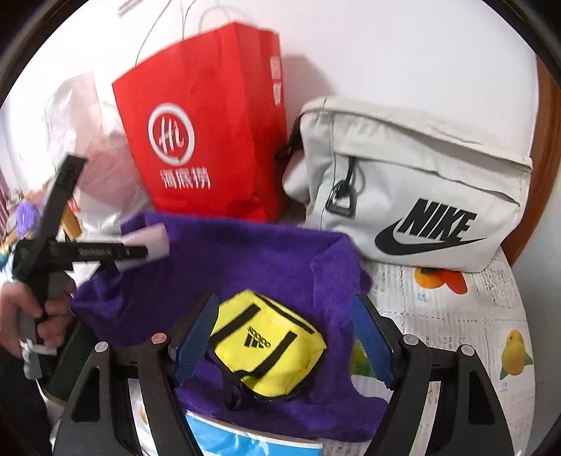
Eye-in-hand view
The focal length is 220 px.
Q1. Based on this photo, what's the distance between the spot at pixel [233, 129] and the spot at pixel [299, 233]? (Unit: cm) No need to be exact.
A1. 14 cm

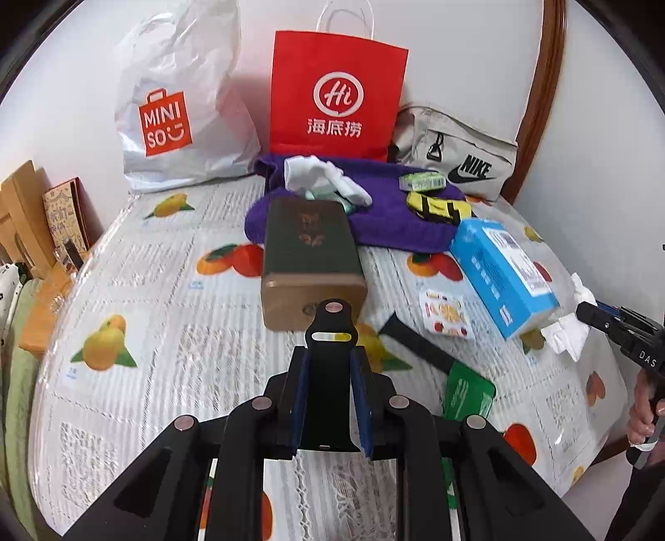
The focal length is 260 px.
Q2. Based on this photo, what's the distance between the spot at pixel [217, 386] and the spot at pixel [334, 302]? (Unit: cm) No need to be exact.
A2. 12 cm

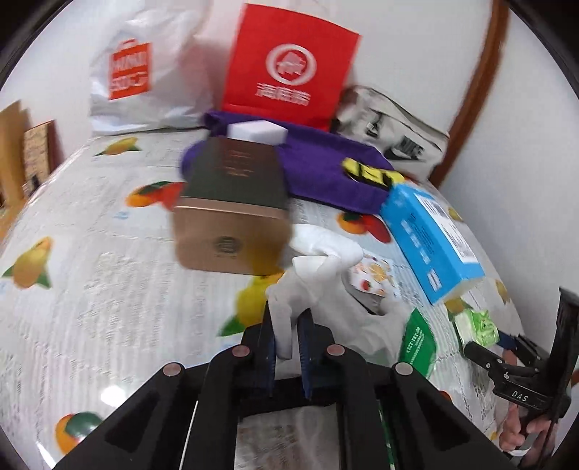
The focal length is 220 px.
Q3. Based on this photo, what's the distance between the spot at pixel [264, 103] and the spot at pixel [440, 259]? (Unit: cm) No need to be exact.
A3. 39 cm

